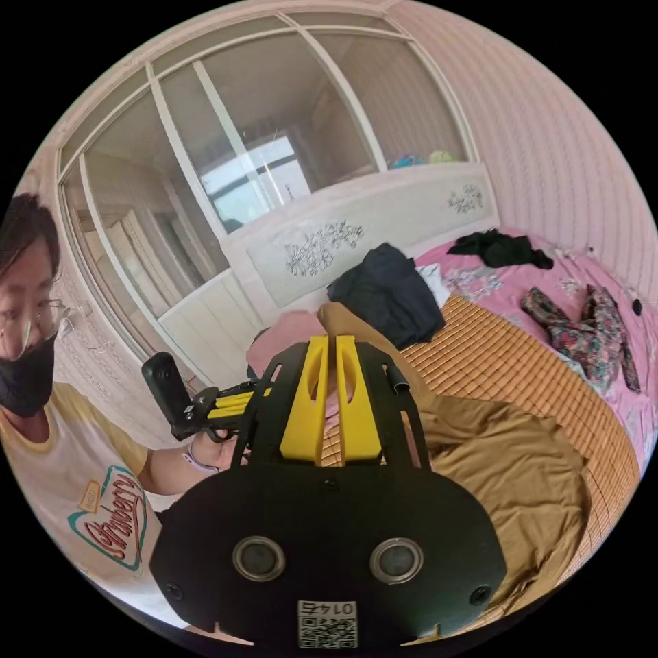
Query: What distance is point (287, 334) from the camera at?
a. 102.2 centimetres
b. 40.9 centimetres
c. 161.6 centimetres
d. 64.6 centimetres
Result: d. 64.6 centimetres
Query: Out of point (333, 443) and point (267, 353), which one is the farther away?
a. point (267, 353)
b. point (333, 443)
Result: a. point (267, 353)
Query: How far would I have to move to get from point (287, 334) to point (267, 353) in a straight line?
a. 4.9 centimetres
b. 9.2 centimetres
Result: b. 9.2 centimetres
